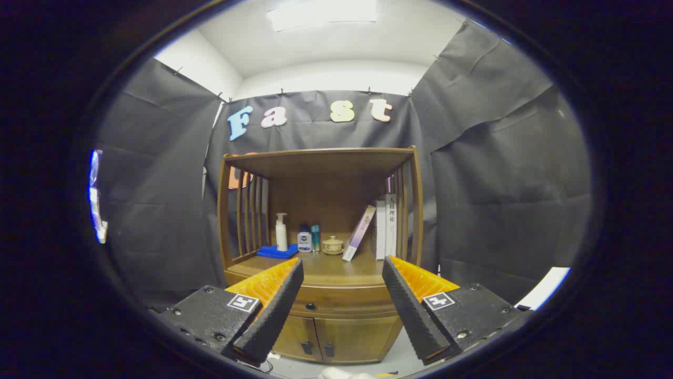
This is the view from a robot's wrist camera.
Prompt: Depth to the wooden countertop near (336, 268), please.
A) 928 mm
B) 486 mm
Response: B

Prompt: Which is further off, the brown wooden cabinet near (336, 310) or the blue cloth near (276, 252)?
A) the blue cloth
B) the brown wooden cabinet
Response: A

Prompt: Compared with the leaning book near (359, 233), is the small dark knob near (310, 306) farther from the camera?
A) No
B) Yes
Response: A

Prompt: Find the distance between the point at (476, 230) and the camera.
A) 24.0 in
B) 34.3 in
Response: A

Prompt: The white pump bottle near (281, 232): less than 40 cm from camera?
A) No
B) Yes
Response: A

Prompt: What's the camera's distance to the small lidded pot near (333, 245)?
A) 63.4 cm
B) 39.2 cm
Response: A

